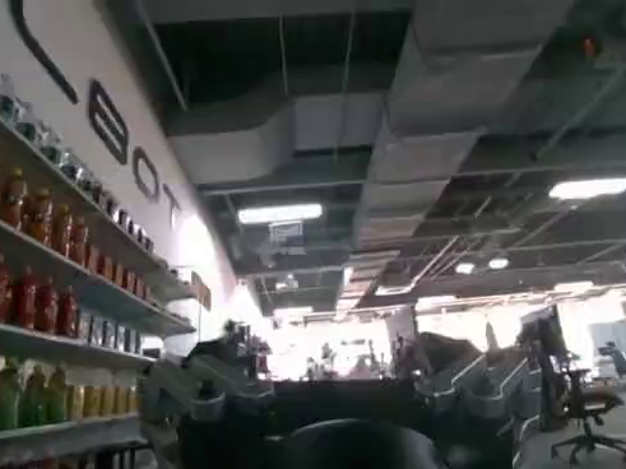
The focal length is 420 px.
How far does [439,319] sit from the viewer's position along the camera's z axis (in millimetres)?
4667

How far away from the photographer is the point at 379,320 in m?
4.574

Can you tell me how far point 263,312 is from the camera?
4.624 m

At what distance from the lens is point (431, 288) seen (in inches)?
187.67

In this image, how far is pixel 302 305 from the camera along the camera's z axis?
182.80 inches

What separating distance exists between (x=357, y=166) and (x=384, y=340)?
82.30 inches

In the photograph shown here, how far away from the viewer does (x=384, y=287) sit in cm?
472.5

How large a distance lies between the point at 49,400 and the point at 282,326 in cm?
340.8

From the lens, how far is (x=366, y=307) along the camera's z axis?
4.636 meters

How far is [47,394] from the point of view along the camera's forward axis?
3.950 feet

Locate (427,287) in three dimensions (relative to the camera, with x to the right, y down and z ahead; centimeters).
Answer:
(131.9, 60.8, 477.3)

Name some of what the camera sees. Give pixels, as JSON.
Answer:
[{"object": "office chair", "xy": [583, 409]}]

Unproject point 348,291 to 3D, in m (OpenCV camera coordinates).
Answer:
(0.403, 0.639, 4.687)
